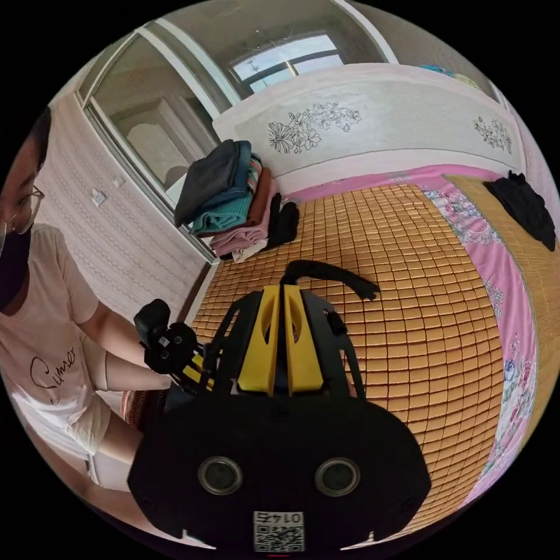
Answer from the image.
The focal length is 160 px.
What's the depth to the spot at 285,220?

Seen from the camera, the spot at 285,220 lies at a depth of 55.3 cm.

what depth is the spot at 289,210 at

Relative to the camera, the spot at 289,210 sits at a depth of 57.8 cm.

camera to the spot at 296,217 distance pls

The z-distance from the camera to the spot at 296,217 is 57.1 cm.

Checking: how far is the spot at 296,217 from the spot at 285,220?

From the spot at 296,217 to the spot at 285,220 it is 4.9 cm.

